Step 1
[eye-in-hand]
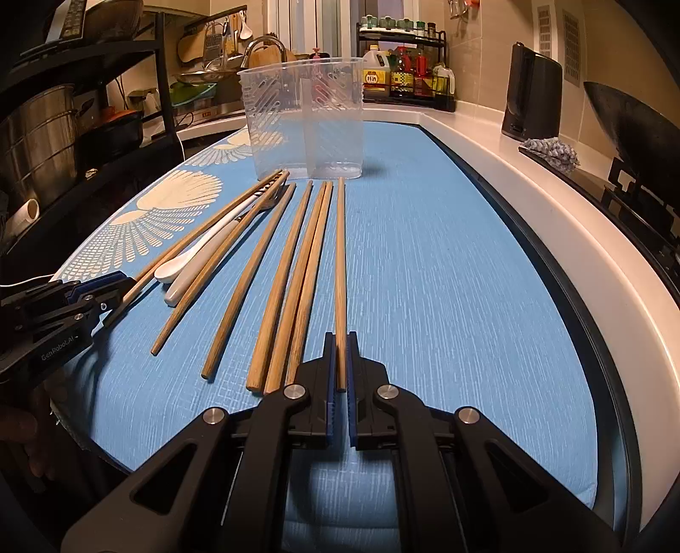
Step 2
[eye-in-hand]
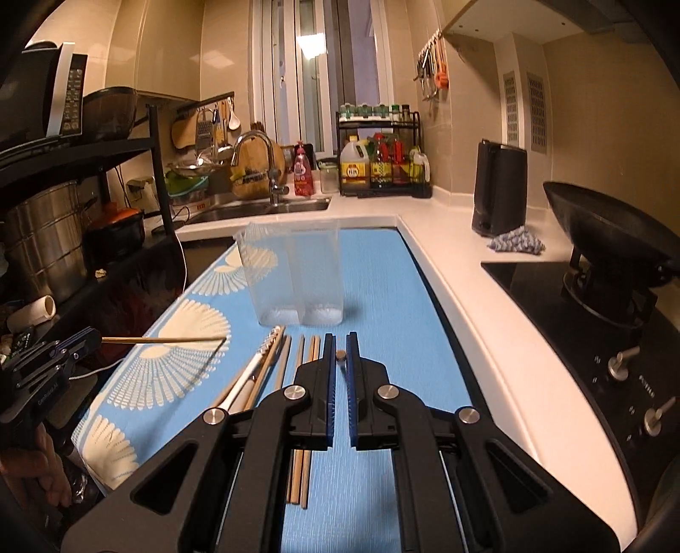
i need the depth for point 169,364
31.8 cm.
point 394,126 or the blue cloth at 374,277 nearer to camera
The blue cloth at 374,277.
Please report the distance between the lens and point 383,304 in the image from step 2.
44.6 cm.
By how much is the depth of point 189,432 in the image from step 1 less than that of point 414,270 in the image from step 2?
49.9 cm.
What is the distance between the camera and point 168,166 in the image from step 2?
103.0 cm.
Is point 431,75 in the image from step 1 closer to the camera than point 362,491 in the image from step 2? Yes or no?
No.
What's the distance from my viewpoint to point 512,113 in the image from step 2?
63.3 cm.
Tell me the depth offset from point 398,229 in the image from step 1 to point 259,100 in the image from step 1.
3.9 cm.
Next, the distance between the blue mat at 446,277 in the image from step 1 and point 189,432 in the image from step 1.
17.0 cm.
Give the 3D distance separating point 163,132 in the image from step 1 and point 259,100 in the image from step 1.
79.8 cm.
